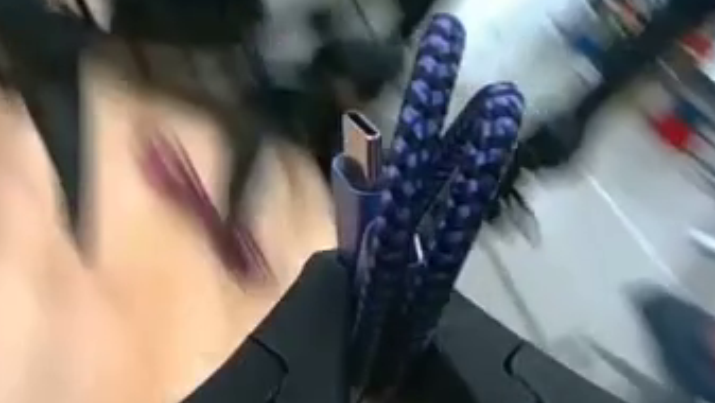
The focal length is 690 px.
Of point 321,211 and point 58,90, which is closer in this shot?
point 58,90

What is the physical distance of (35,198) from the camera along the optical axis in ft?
1.657

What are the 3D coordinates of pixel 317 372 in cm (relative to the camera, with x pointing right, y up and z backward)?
(-0.4, -1.7, -6.8)

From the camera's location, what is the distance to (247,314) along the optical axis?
547 millimetres

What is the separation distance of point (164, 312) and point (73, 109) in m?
0.283

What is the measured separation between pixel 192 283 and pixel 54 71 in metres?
0.326

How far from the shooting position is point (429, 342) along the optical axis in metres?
0.078

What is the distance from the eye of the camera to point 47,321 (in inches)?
16.70

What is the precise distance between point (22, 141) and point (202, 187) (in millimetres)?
173

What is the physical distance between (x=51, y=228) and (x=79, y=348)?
4.39 inches

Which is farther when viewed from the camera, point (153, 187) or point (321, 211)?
point (321, 211)

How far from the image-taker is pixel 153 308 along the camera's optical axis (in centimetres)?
49.0

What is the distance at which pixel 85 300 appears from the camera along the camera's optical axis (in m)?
0.457

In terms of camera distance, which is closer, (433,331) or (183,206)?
(433,331)

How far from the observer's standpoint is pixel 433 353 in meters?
0.076

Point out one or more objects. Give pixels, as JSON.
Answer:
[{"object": "blue-purple braided USB cable", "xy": [421, 179]}]

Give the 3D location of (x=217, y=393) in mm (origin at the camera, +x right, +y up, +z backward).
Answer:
(-13, -18, -64)

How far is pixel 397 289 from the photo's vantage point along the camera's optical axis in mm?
82
